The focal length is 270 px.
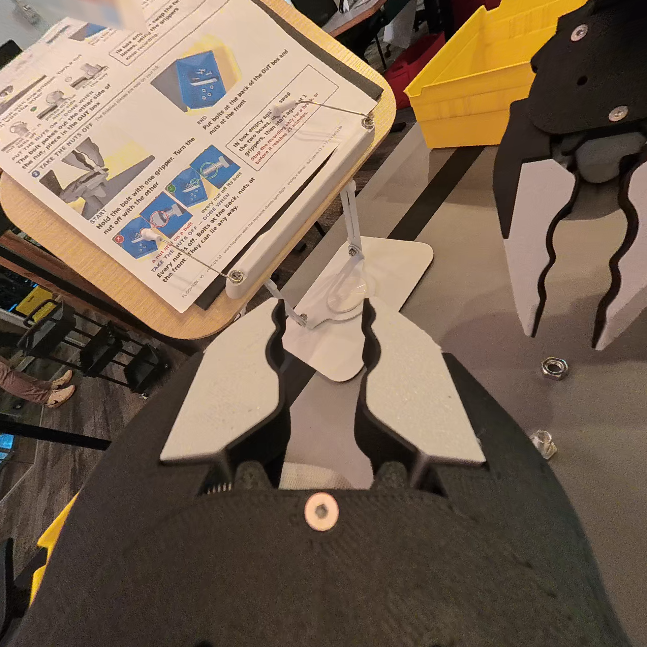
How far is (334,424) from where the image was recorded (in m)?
0.308

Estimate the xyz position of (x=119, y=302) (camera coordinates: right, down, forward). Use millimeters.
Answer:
(-174, -18, 232)

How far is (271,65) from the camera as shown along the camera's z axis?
27.2 centimetres

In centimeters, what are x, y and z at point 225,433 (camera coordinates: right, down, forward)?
(-2.4, 2.7, 6.6)

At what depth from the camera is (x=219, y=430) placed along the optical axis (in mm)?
67

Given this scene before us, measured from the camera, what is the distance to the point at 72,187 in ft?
0.776

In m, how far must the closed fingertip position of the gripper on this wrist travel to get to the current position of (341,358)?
0.212

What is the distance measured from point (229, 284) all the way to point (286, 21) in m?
0.288

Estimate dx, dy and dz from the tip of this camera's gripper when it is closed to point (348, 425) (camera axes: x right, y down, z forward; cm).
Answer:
(2.7, 12.3, 15.6)

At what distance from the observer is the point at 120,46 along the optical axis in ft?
0.862

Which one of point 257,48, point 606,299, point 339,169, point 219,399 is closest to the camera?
point 219,399

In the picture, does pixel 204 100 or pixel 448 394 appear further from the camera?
pixel 204 100

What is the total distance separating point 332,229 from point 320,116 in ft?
0.825

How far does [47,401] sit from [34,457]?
0.490 metres

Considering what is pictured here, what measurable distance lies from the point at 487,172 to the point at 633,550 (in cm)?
42.5

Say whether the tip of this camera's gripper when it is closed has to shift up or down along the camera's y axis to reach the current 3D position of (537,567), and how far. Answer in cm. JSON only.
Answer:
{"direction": "down", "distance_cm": 5.1}

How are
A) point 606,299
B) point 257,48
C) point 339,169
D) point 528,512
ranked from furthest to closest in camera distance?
point 257,48, point 339,169, point 606,299, point 528,512

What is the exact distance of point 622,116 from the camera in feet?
0.403

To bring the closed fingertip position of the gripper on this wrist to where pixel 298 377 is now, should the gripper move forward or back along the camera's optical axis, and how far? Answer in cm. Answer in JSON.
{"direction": "forward", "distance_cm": 22.8}

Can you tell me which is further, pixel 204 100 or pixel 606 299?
pixel 204 100

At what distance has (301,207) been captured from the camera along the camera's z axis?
0.235m

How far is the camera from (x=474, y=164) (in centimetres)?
41.5

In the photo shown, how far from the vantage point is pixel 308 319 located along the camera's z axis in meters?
0.411

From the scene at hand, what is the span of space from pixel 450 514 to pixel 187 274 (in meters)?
0.247

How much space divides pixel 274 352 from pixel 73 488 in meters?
2.581

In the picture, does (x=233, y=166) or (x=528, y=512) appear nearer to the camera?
(x=528, y=512)

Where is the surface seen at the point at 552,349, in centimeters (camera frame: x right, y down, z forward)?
(20.4, 2.3, 24.1)
